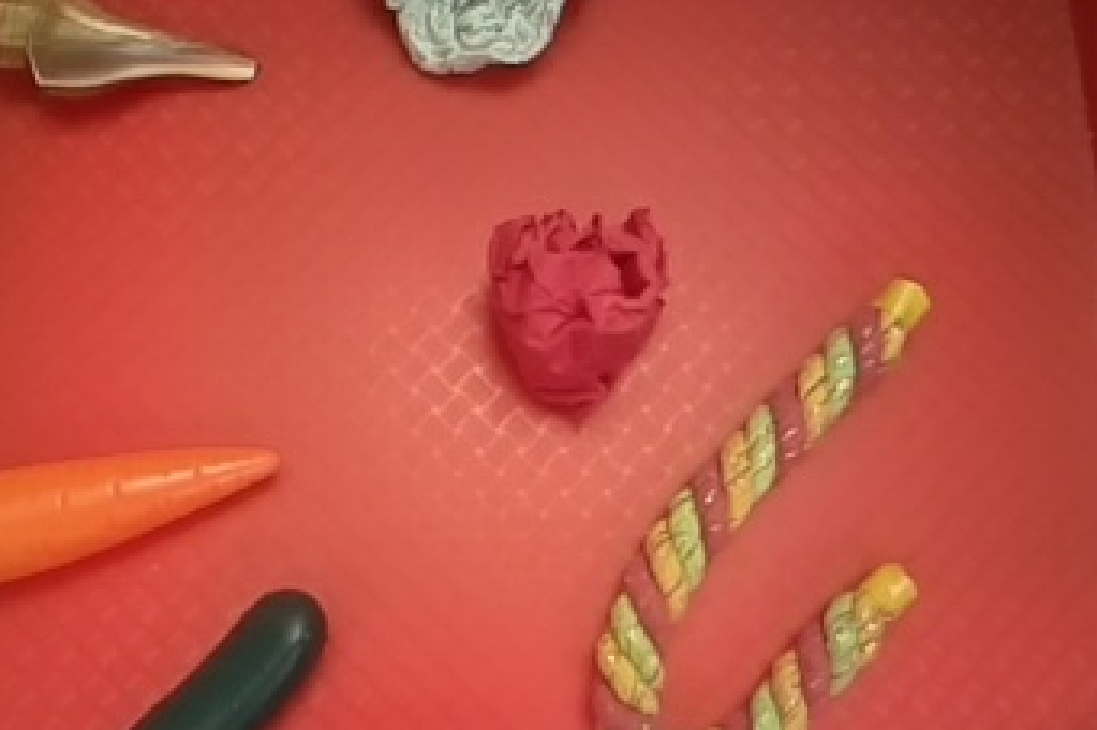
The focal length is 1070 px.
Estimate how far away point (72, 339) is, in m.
0.291
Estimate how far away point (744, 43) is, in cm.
30.0
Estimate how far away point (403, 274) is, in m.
0.293
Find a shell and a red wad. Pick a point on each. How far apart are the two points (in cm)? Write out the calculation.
Shell: at (98, 46), depth ≈ 28.7 cm
Red wad: at (577, 303), depth ≈ 26.4 cm
Offset across the image ≈ 15.0 cm
Depth offset = 28.7 - 26.4 = 2.3 cm
Distance = √(offset across the image² + depth offset²) = √(15.0² + 2.3²) = 15.2 cm
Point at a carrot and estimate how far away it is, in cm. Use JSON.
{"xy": [43, 522], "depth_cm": 26.8}
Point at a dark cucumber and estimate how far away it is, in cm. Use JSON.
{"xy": [213, 699], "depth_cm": 26.1}
